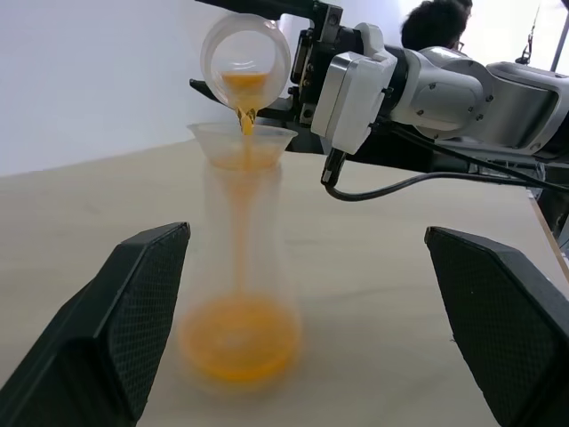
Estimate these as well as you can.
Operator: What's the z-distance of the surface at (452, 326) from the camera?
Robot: The surface at (452, 326) sits about 8.7 cm away.
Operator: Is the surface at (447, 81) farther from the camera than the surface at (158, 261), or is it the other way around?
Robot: Looks like the surface at (447, 81).
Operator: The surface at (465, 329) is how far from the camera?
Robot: 7.9 cm from the camera.
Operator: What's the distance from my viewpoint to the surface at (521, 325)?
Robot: Estimated at 6.3 cm.
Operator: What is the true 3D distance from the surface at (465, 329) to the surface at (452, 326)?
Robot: approx 0.7 cm
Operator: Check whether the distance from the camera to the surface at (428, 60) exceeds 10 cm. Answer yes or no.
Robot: Yes.
